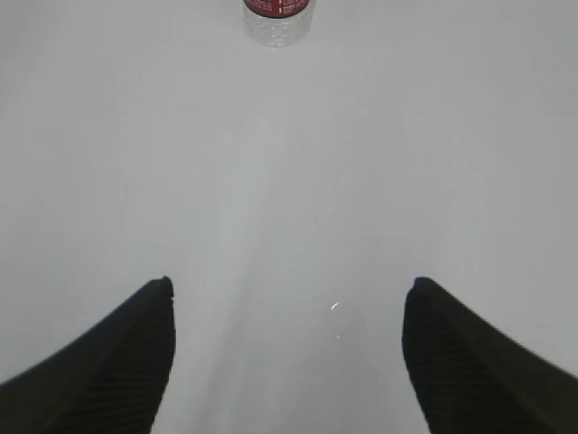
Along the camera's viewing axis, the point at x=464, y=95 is 40.0 centimeters out.
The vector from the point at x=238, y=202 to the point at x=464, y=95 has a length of 22.4 centimeters.
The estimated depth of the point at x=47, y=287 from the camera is 32.1 centimeters.
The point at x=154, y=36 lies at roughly 42.3 centimeters from the camera.
